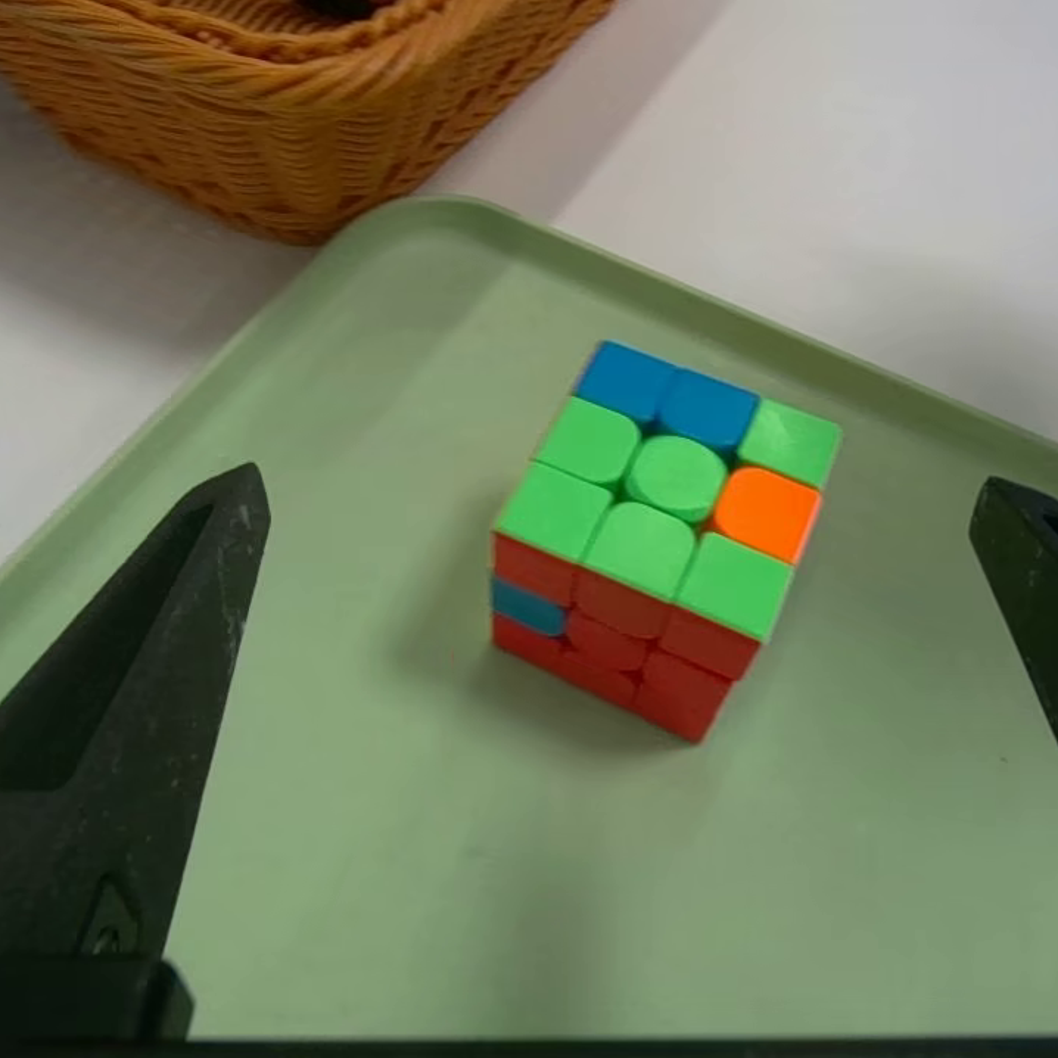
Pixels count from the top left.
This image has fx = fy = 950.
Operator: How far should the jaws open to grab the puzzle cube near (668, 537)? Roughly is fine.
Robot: 55 mm
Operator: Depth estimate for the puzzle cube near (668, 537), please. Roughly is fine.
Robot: 181 mm
